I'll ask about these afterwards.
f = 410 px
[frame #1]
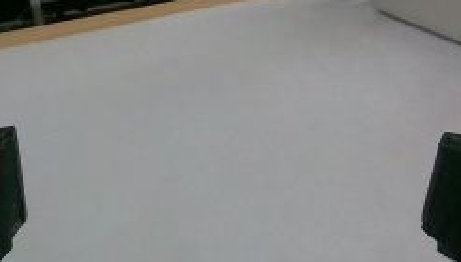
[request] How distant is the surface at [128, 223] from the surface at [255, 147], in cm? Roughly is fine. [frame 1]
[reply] 10
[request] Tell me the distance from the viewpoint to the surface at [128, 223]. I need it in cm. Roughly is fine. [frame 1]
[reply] 22
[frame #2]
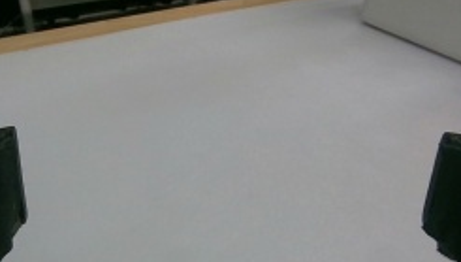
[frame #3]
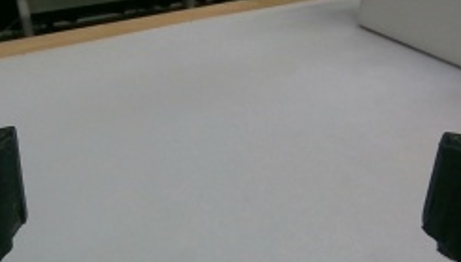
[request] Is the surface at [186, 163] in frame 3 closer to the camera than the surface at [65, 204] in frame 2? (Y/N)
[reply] N
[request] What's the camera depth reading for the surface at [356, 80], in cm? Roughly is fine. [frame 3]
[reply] 39
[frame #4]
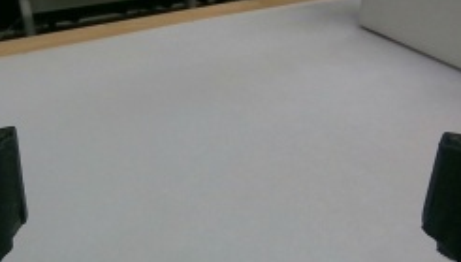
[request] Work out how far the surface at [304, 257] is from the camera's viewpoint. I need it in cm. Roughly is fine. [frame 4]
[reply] 22
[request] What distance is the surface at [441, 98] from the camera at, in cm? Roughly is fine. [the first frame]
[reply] 34
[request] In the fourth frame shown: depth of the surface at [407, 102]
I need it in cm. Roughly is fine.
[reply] 36
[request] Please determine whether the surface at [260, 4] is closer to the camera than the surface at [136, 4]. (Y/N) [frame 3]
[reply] Y
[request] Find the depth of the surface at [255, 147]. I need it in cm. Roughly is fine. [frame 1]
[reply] 28
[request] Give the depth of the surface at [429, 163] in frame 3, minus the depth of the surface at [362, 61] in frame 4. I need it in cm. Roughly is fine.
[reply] -13
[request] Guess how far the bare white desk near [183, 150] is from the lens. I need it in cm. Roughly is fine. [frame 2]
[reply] 28
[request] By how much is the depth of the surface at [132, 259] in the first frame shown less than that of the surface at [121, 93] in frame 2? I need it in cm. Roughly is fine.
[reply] 14
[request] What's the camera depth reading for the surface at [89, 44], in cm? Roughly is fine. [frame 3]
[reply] 43
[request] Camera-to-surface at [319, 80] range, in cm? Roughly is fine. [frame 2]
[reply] 38
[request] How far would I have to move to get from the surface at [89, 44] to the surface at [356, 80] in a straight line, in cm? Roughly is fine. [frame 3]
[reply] 27
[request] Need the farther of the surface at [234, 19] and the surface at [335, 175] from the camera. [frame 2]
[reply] surface at [234, 19]
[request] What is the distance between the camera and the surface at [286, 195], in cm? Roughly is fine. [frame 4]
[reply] 26
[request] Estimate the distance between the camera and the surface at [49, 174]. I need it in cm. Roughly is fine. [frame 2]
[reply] 25
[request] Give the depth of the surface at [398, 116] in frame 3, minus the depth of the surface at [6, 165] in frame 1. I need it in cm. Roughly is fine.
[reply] 27
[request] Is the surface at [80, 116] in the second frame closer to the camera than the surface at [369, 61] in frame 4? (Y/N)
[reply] Y
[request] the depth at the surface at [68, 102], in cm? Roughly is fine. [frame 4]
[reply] 32
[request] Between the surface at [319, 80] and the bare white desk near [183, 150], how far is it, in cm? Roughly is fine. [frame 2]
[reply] 16
